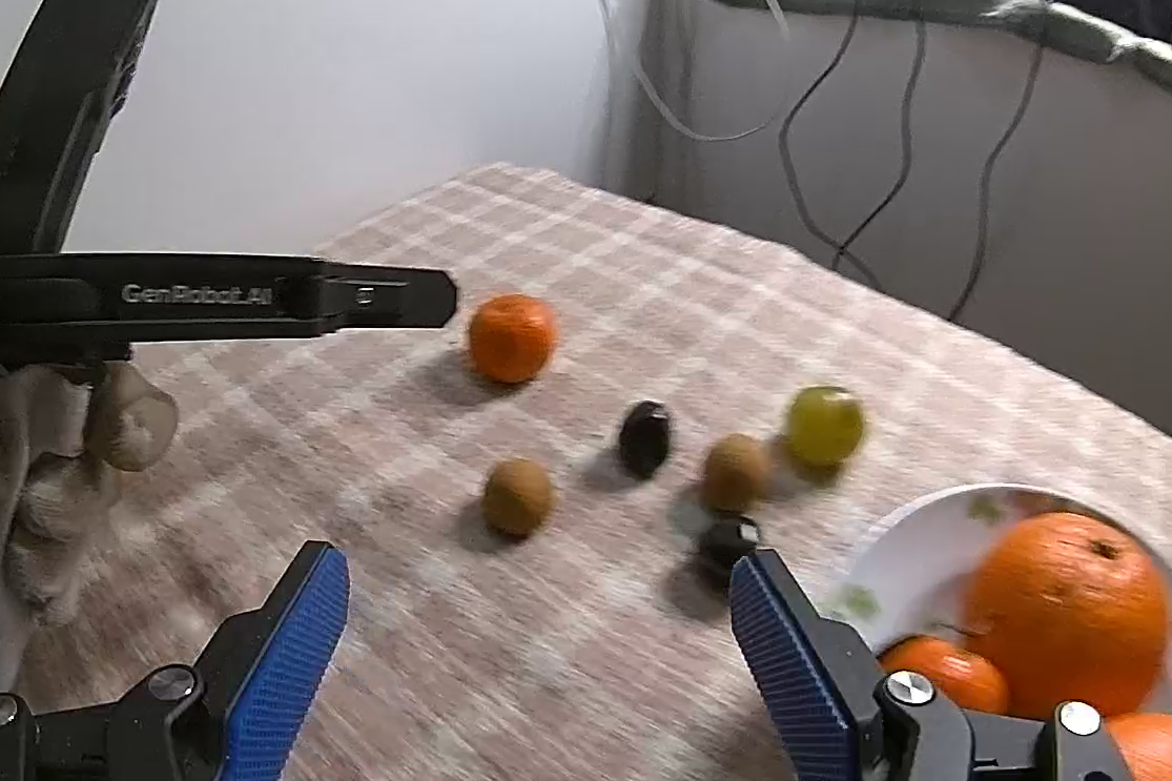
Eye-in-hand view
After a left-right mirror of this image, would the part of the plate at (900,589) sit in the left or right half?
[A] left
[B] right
[A]

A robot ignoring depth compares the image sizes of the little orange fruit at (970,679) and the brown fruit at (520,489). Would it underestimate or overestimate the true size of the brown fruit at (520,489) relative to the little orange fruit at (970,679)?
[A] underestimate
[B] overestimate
[A]

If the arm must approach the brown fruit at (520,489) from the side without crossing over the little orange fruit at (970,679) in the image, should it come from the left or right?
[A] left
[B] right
[A]

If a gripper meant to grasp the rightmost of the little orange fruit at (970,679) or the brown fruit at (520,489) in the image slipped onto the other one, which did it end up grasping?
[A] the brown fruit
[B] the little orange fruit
[A]

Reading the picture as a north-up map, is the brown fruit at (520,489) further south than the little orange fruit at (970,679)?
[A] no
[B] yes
[A]

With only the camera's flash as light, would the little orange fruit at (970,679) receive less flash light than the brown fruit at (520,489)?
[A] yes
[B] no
[B]

